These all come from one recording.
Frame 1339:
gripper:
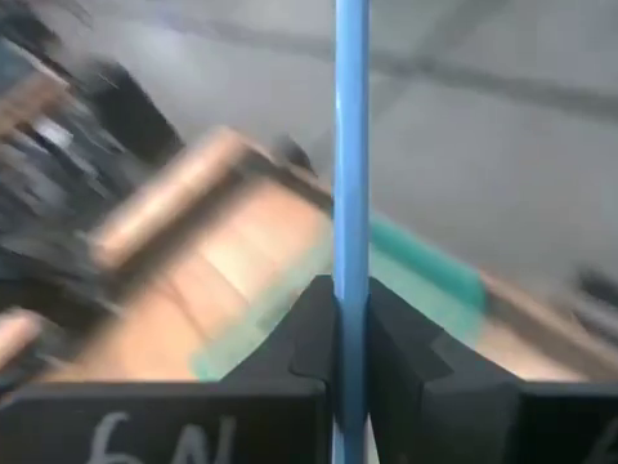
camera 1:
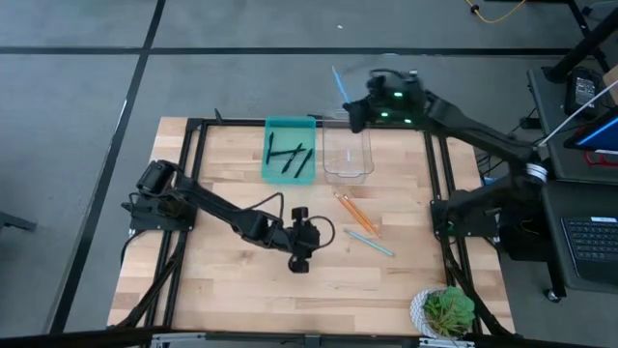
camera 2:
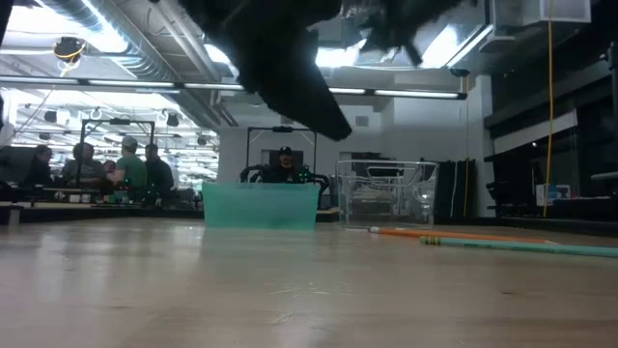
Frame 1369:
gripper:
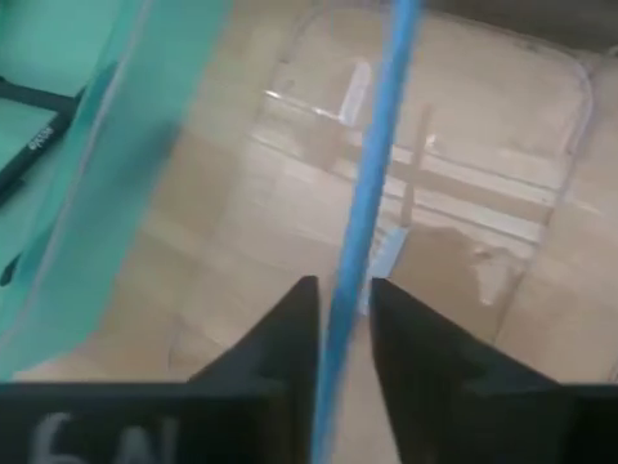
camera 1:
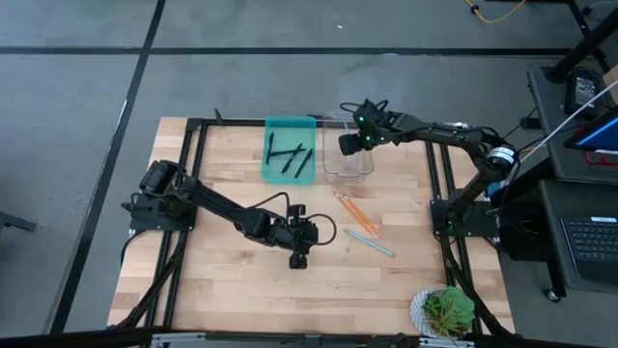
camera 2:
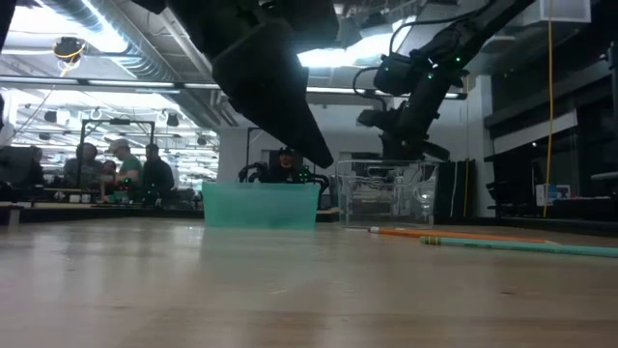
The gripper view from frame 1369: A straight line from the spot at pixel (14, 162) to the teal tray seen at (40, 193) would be 2.3 centimetres long.
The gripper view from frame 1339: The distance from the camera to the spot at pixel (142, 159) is 231.7 centimetres.
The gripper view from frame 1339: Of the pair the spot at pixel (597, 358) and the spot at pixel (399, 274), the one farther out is the spot at pixel (399, 274).
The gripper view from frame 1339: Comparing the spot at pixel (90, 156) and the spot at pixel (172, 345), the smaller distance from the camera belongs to the spot at pixel (172, 345).
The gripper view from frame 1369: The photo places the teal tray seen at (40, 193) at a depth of 25.1 centimetres.
